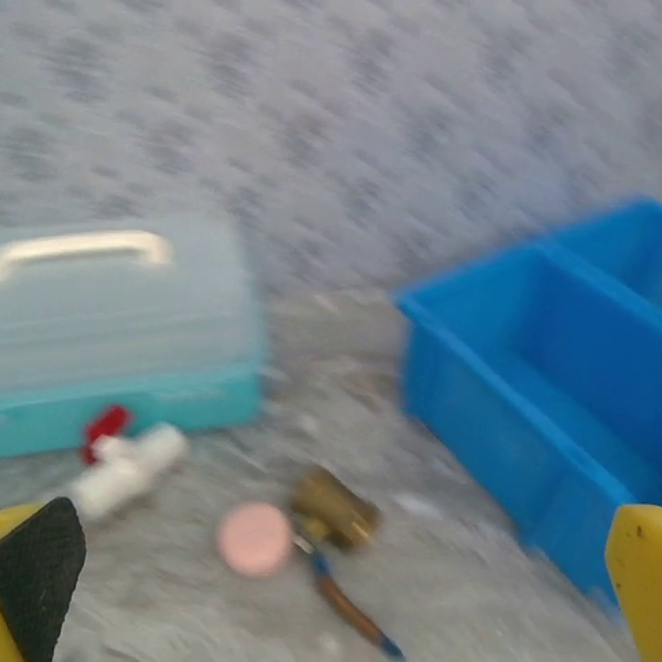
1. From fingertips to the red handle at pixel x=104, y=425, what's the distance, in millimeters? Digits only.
344
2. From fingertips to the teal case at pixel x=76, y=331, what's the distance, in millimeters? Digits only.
320
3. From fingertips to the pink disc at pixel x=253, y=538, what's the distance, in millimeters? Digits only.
292
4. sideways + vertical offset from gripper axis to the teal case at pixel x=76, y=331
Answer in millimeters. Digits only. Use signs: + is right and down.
(-175, 84)
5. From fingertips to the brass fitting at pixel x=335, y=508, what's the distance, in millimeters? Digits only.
282
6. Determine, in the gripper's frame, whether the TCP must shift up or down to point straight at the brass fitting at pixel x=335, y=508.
down
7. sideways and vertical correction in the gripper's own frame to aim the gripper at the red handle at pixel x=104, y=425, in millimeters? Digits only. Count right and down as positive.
(-169, 159)
